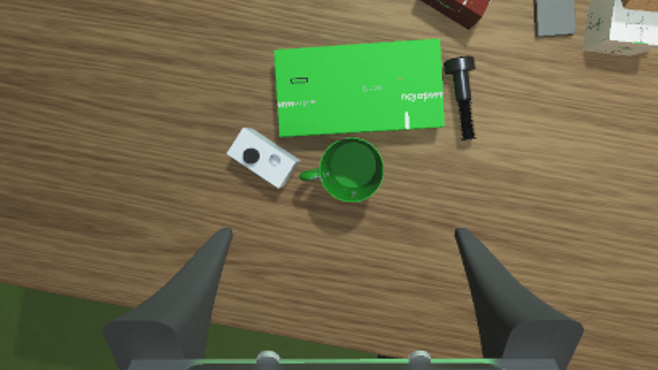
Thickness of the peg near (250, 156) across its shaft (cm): 2.0 cm
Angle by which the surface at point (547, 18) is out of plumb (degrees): 90 deg
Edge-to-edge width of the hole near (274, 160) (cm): 1.5 cm
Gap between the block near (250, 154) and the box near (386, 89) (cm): 1.5 cm
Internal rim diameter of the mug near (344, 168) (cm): 7.0 cm
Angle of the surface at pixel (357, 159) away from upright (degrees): 90 deg
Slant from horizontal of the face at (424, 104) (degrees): 0 deg
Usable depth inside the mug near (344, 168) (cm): 9.5 cm
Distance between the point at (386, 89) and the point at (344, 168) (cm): 12.0 cm
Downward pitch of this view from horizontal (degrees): 83 deg
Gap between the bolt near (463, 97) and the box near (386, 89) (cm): 0.8 cm
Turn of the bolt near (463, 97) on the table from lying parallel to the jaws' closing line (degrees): 82 deg
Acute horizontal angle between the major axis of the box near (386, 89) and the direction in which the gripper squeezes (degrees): 3 deg
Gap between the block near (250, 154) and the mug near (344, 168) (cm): 1.4 cm
